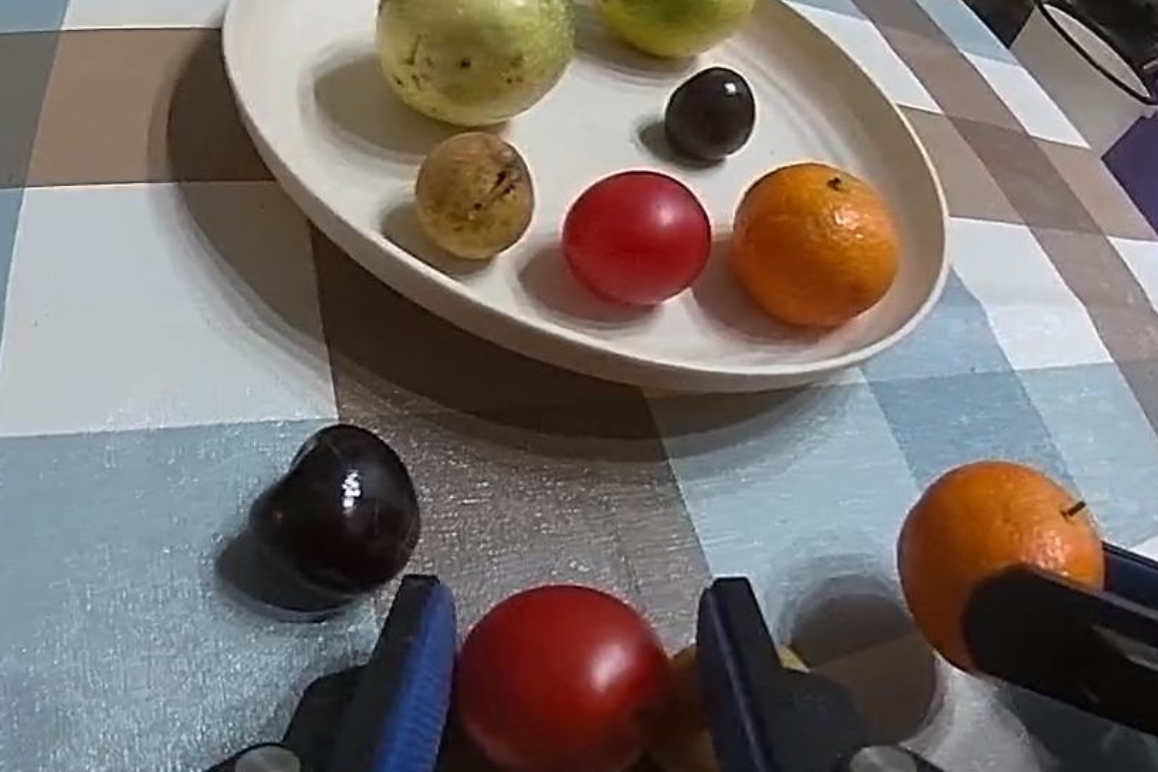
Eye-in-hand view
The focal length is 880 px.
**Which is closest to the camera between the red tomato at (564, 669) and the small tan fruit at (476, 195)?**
red tomato

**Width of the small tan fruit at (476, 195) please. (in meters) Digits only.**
0.024

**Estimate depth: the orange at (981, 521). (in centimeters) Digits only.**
13.7

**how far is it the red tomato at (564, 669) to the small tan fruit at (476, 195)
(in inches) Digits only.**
3.7

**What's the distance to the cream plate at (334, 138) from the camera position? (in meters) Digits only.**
0.198

